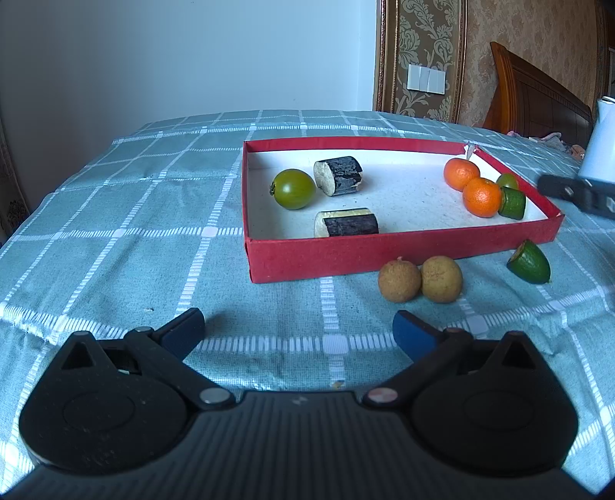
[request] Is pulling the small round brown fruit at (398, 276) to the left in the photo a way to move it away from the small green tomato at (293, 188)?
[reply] no
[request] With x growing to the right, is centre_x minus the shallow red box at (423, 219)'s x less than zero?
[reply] yes
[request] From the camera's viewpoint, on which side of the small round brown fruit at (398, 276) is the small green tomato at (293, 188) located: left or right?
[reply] left
